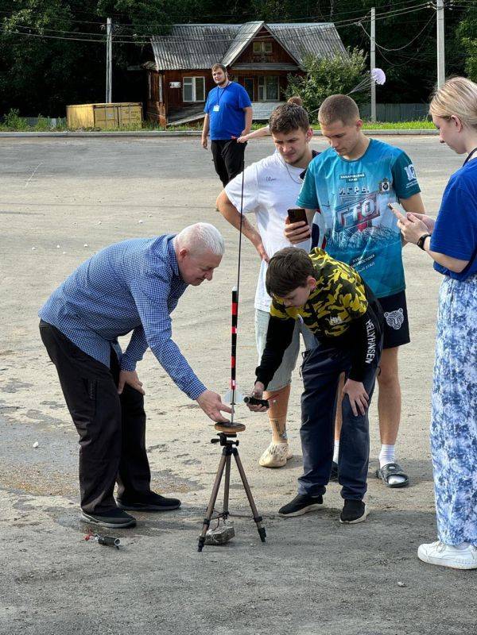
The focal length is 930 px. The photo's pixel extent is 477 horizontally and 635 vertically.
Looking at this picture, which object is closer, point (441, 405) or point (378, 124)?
point (441, 405)

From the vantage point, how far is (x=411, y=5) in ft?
196

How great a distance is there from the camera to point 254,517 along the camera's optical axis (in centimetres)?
437

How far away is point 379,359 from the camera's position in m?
4.67

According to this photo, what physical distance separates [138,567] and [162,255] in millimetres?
1424

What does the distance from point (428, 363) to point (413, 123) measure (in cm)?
3167

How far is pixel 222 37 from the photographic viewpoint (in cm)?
5566

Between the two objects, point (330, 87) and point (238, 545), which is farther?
point (330, 87)

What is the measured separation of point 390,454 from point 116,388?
166 centimetres

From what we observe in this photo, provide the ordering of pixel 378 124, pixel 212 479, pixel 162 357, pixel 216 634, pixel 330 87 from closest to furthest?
pixel 216 634, pixel 162 357, pixel 212 479, pixel 378 124, pixel 330 87

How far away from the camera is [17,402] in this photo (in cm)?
676

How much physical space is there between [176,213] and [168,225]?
936 millimetres

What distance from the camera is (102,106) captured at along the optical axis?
43594 mm

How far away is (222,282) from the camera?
10.2m

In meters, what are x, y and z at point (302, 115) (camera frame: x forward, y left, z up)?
(5.27, -0.36, 1.15)

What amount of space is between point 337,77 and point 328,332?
150ft

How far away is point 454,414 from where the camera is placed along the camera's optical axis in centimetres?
404

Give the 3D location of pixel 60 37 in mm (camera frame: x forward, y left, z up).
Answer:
(53594, 10293, 16161)

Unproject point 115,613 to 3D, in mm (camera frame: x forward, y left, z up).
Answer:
(3697, 489, -1181)

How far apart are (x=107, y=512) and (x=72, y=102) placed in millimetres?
54051

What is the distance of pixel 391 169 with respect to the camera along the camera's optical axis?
4949mm

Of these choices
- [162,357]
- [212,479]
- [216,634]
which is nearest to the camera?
[216,634]

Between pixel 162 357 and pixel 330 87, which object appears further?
pixel 330 87
